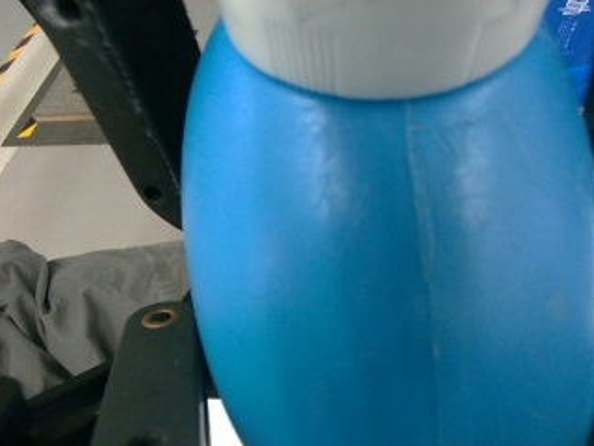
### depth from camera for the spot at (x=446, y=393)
approx. 0.053 m

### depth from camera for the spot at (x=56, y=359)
approx. 0.410 m

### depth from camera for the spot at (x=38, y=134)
approx. 1.559 m

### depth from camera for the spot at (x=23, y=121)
approx. 1.618 m

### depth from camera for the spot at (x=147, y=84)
approx. 0.062 m

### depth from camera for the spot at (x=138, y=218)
approx. 1.242 m

